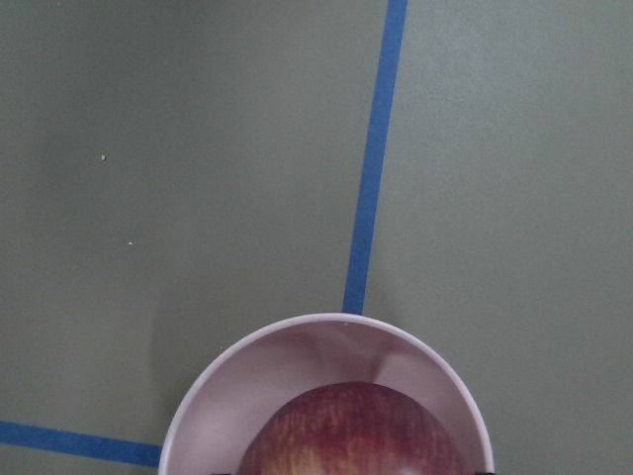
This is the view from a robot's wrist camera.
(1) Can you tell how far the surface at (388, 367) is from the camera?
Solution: 19.2 cm from the camera.
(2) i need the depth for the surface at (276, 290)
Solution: It's 22.2 cm away.
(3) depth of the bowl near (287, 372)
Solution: Maybe 19.8 cm.
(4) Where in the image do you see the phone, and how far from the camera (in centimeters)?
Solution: I can't see the phone here.
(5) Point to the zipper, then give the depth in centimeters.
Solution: I can't spot any zipper.
